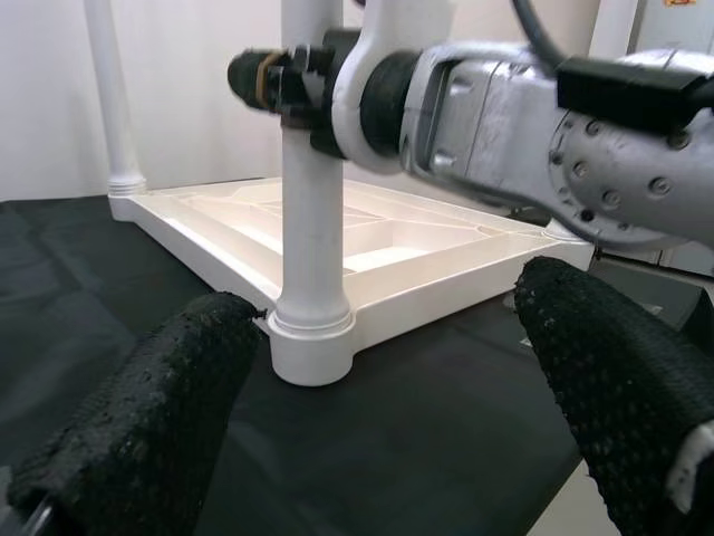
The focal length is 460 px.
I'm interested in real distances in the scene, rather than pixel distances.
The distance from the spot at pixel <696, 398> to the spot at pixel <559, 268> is 1.4 in.
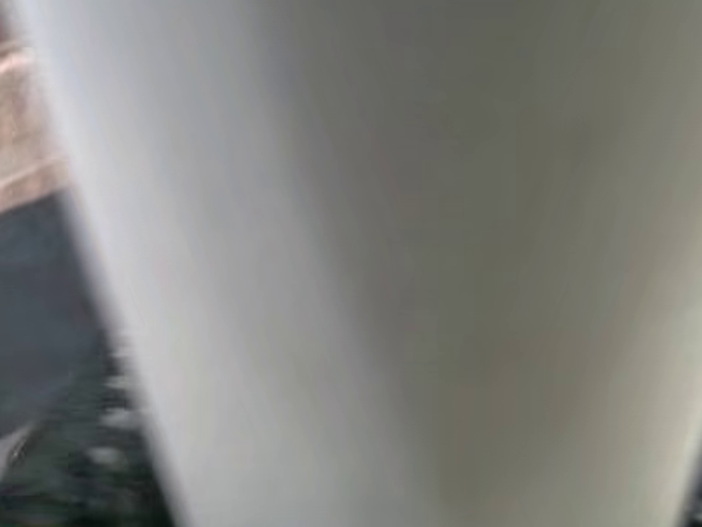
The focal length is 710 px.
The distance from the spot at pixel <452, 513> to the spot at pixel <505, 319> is 0.8 in.
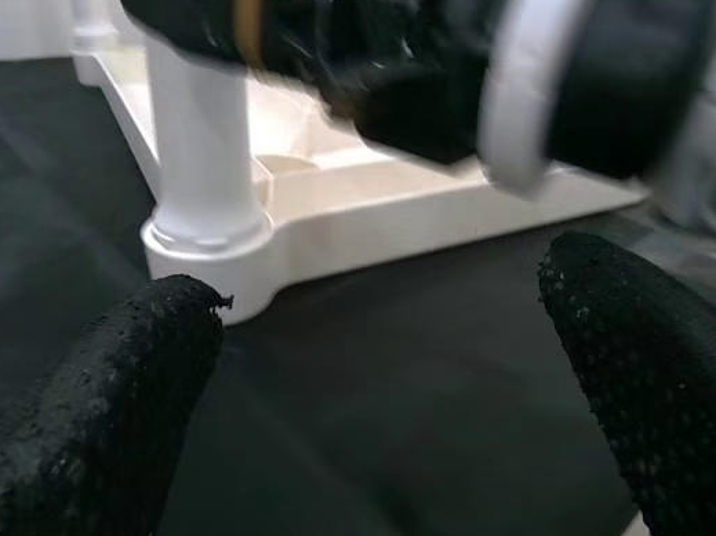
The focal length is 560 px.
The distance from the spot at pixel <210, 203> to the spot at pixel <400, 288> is 3.5 in.
